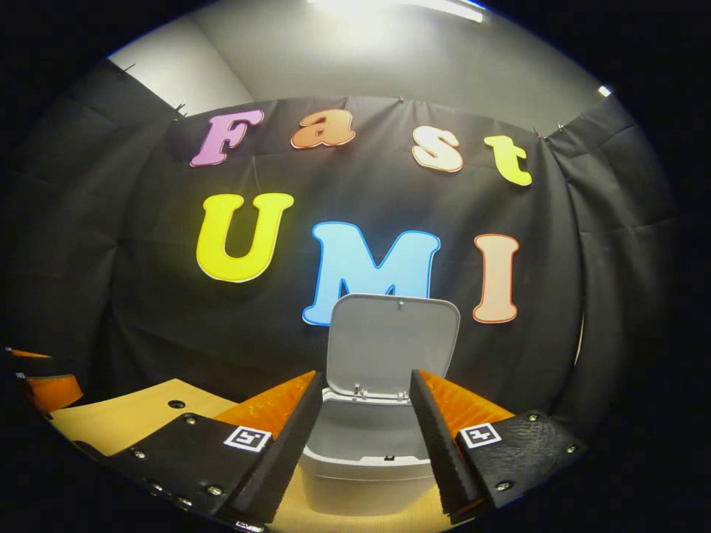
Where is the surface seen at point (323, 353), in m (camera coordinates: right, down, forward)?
(-0.087, 0.259, 0.577)

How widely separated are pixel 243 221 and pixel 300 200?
178mm

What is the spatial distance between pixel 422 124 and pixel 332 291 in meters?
0.728

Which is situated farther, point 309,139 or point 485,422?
point 309,139

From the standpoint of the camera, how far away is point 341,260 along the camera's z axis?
59.9 centimetres

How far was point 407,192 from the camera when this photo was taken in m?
0.640

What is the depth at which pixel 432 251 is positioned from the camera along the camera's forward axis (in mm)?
609

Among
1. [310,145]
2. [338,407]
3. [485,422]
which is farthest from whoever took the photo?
[310,145]

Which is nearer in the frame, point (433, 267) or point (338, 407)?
point (338, 407)

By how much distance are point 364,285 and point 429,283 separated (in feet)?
0.562

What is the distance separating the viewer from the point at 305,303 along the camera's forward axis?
1.940 feet

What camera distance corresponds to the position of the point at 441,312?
32.7 cm

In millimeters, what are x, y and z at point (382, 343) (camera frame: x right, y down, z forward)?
(39, 129, 329)

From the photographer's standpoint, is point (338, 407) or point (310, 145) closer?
point (338, 407)

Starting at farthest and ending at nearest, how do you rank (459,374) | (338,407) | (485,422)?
(459,374) → (338,407) → (485,422)

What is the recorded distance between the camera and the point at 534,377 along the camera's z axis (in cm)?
53.6

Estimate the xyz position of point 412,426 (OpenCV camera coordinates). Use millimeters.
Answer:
(95, 314, 309)

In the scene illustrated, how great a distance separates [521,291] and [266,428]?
769mm

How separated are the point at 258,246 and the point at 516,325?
0.813 m

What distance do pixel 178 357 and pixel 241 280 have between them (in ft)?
1.369

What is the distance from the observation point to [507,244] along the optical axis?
2.024 feet

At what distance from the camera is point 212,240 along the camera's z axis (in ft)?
1.929

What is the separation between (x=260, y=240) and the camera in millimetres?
603
